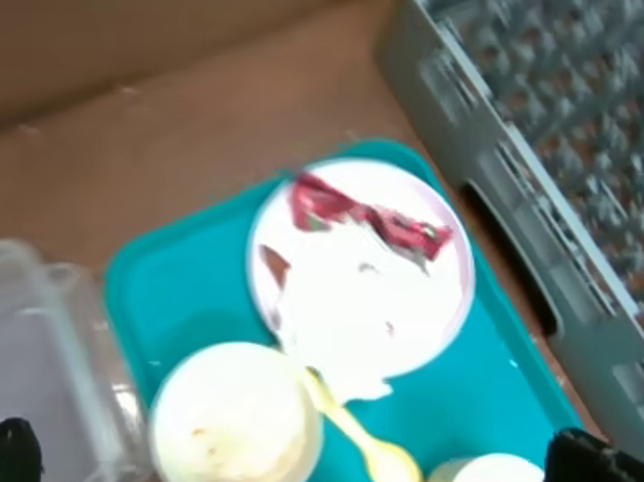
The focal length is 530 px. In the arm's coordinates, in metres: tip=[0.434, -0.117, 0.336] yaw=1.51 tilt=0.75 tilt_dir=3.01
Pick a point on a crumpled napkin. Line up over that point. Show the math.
Crumpled napkin: at (350, 309)
Where the gripper would land: (263, 425)
Offset right in the picture: about 0.071 m
Offset up in the picture: about 0.094 m
Picture right, in the arm's axes = (cos(yaw), sin(yaw)) = (cos(1.51), sin(1.51)) = (0.061, 0.998)
Picture up, in the arm's axes = (-sin(yaw), cos(yaw)) = (-0.998, 0.061)
Move = offset right * picture right + offset up * picture up = 0.071 * (0.061, 0.998) + 0.094 * (-0.998, 0.061) = (-0.089, 0.077) m
Goal = tip + move = (0.434, -0.117) + (-0.089, 0.077) = (0.345, -0.040) m
Length of the move = sqrt((-0.089)^2 + 0.077^2) = 0.118 m
Lined up before the move (within 0.02 m)? 0.118 >= 0.02, so no
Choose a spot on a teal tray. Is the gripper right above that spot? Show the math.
Teal tray: at (138, 293)
Where the gripper would land: (263, 425)
Offset right in the picture: about -0.108 m
Offset up in the picture: about 0.106 m
Picture right, in the arm's axes = (cos(yaw), sin(yaw)) = (cos(1.51), sin(1.51)) = (0.061, 0.998)
Picture up, in the arm's axes = (-sin(yaw), cos(yaw)) = (-0.998, 0.061)
Move = offset right * picture right + offset up * picture up = -0.108 * (0.061, 0.998) + 0.106 * (-0.998, 0.061) = (-0.112, -0.101) m
Goal = tip + move = (0.434, -0.117) + (-0.112, -0.101) = (0.322, -0.218) m
Length of the move = sqrt((-0.112)^2 + (-0.101)^2) = 0.151 m
Lined up (within 0.02 m)? 0.151 >= 0.02, so no
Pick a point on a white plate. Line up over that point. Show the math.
White plate: at (465, 267)
Where the gripper would land: (263, 425)
Offset right in the picture: about 0.168 m
Offset up in the picture: about 0.129 m
Picture right, in the arm's axes = (cos(yaw), sin(yaw)) = (cos(1.51), sin(1.51)) = (0.061, 0.998)
Picture up, in the arm's axes = (-sin(yaw), cos(yaw)) = (-0.998, 0.061)
Move = offset right * picture right + offset up * picture up = 0.168 * (0.061, 0.998) + 0.129 * (-0.998, 0.061) = (-0.118, 0.176) m
Goal = tip + move = (0.434, -0.117) + (-0.118, 0.176) = (0.316, 0.059) m
Length of the move = sqrt((-0.118)^2 + 0.176^2) = 0.212 m
Lined up before the move (within 0.02 m)? 0.212 >= 0.02, so no
